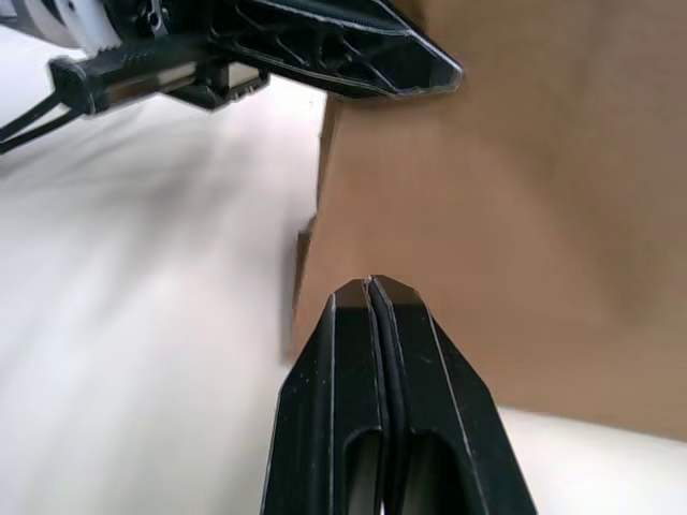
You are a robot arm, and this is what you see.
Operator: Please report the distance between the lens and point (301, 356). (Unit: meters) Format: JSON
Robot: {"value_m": 0.068}
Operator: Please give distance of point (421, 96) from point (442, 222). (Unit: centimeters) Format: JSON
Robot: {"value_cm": 3.5}
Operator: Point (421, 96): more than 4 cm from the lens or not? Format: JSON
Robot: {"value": true}
